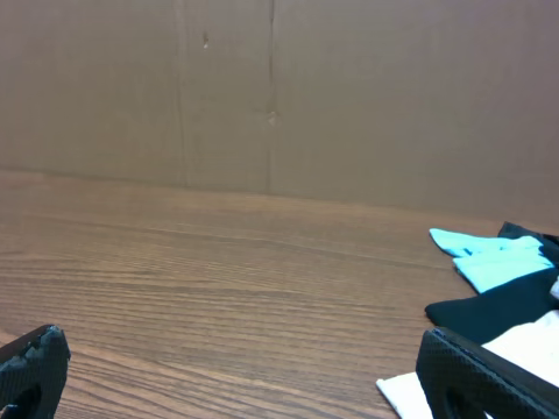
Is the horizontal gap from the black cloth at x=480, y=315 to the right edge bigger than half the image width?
no
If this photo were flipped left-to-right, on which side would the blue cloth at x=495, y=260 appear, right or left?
left
